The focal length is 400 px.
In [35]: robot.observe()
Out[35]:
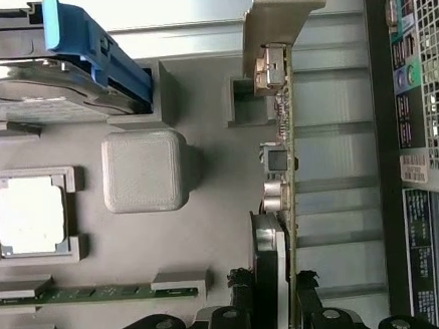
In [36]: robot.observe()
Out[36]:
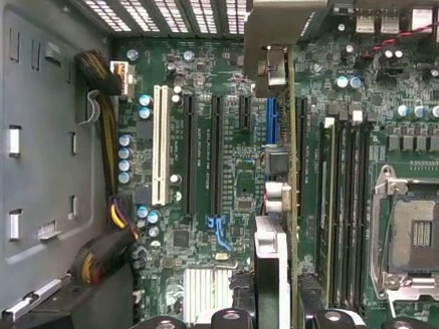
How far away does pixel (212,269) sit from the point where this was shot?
29.7 centimetres
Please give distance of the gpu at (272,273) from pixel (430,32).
21.9 centimetres
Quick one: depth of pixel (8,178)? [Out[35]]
27.7 centimetres
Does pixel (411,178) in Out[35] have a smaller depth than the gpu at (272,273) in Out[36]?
no
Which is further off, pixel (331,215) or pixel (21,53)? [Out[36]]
pixel (331,215)
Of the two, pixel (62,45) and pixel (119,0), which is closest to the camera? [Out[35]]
pixel (62,45)
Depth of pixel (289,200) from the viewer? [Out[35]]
15.0 centimetres
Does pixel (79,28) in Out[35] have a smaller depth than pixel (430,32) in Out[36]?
yes
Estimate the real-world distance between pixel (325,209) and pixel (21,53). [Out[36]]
21.2 centimetres
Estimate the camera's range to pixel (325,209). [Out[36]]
28.7 centimetres
